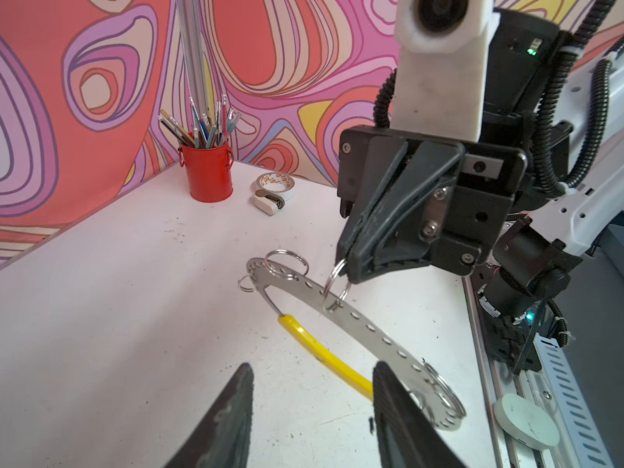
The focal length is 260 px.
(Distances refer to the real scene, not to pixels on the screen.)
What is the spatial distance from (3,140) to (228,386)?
1.867 ft

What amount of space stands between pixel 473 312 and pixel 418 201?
399mm

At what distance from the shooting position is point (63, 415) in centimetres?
27.9

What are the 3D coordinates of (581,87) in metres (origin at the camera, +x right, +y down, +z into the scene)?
(0.229, -0.117, 0.218)

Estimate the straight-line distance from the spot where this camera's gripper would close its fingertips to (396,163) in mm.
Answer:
103

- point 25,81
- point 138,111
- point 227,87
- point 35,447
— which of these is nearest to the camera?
point 35,447

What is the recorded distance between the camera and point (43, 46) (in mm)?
413

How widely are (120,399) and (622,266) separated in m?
0.91

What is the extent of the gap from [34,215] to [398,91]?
1.999ft

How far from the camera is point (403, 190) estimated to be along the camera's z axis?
0.12 m

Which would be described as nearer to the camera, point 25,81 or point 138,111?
point 25,81

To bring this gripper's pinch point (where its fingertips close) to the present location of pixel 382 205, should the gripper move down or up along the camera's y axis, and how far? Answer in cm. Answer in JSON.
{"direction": "up", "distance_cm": 6.1}

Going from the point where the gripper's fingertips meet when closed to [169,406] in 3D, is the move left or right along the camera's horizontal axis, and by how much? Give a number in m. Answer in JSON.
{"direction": "left", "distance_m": 0.158}

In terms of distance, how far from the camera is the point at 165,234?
493 mm

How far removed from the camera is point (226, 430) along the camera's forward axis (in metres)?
0.07

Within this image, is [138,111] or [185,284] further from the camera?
[138,111]

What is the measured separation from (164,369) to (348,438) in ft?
0.74

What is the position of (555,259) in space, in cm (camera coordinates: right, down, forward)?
(31.3, 3.1, 33.4)

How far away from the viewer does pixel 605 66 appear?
20.4 cm

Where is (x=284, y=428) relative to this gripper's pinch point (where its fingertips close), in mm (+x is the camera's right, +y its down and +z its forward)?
(-30, 150, 196)

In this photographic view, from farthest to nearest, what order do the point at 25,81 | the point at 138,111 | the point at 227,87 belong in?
the point at 227,87, the point at 138,111, the point at 25,81

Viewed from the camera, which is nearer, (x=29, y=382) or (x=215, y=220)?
(x=29, y=382)

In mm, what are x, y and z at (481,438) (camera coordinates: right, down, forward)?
(196, 220, 304)

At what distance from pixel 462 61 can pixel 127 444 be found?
40.2cm

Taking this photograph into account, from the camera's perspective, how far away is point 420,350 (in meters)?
0.38

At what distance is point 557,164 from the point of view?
213mm

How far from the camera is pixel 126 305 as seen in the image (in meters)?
0.38
